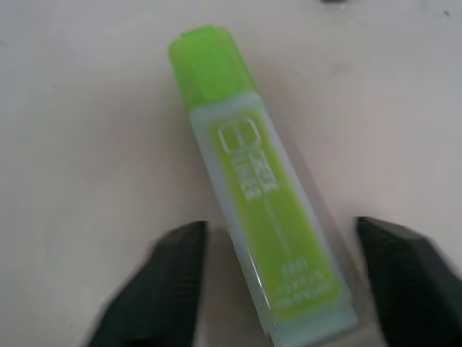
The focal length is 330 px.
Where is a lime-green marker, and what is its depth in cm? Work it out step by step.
Position in the image: (260, 189)
Endpoints: (217, 201), (294, 171)
Apparent span = sqrt((294 - 217)^2 + (201 - 171)^2) = 83 px
Real span: about 2.4 cm
Depth = focal length * real span / apparent span = 330 * 2.4 / 83 = 9.5 cm
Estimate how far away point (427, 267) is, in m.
0.069
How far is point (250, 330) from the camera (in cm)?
9.3
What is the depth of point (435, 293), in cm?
6.4
